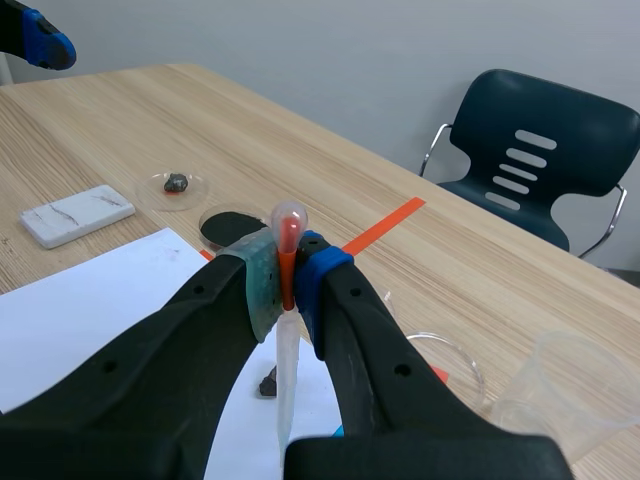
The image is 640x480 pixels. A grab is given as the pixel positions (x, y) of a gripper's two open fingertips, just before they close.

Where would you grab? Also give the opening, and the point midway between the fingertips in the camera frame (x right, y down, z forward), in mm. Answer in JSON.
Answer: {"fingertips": [[151, 189], [200, 184]], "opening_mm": 64, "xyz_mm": [-202, -69, 526]}

